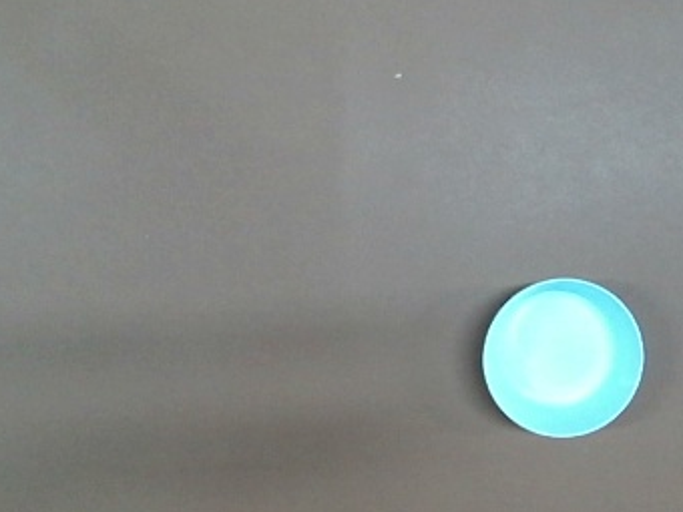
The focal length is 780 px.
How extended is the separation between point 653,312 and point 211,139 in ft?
1.221

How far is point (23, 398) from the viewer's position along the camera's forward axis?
0.658 metres

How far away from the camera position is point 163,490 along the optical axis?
64.5cm

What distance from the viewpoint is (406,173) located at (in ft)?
1.998

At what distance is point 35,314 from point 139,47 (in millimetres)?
227

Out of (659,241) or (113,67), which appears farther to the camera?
(113,67)

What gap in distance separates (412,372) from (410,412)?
33 mm

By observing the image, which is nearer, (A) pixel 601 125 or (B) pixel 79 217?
(A) pixel 601 125

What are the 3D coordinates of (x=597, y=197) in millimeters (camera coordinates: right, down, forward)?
(200, -46, 590)

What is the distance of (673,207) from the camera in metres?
0.582

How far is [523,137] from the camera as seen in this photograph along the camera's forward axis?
0.596m

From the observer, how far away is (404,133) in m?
0.608

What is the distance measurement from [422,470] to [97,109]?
38.3 centimetres

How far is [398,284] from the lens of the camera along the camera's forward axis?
61.3 cm

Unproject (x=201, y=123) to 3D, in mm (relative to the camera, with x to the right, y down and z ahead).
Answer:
(-106, -102, 629)

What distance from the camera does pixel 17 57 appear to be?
2.122 feet

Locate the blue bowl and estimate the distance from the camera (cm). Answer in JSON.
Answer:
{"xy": [563, 358], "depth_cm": 59.0}
